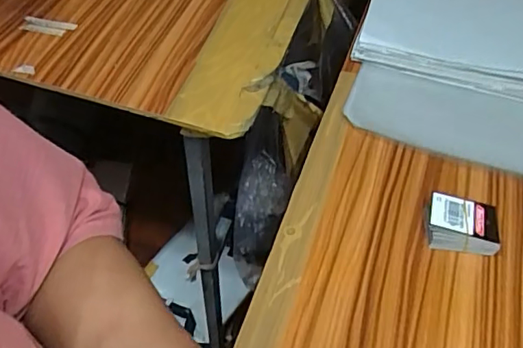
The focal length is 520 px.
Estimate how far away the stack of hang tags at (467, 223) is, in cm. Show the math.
Endpoints: (425, 222), (497, 222)
Real span: about 6.1 cm
Span in the image = 497 - 425 = 72 px
Depth = focal length * real span / span in the image = 520 * 6.1 / 72 = 44.1 cm
